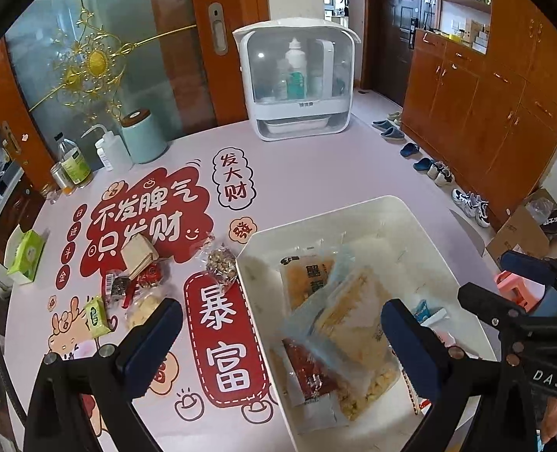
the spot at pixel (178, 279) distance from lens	35.1 cm
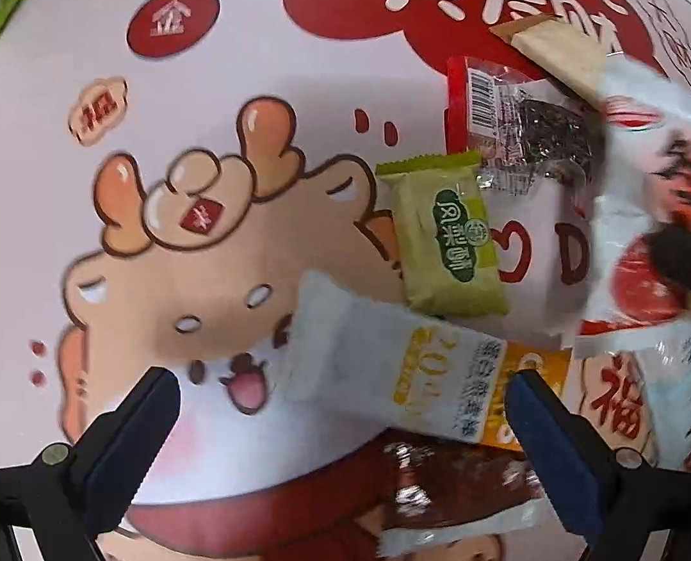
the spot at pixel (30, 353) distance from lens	13.8 cm
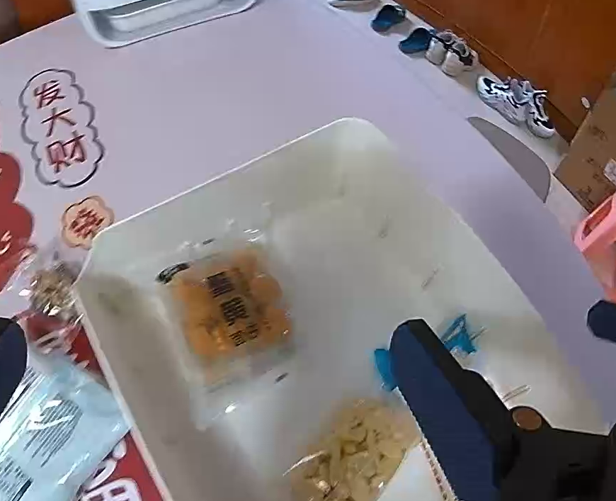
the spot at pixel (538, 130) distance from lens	150.9 cm
